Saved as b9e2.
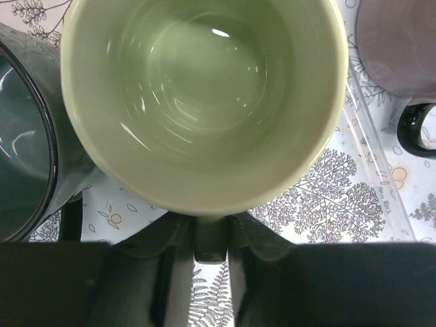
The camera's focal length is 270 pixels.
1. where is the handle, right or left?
right
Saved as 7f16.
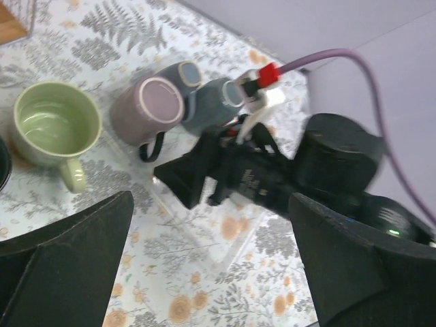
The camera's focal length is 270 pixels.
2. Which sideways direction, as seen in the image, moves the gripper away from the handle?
right
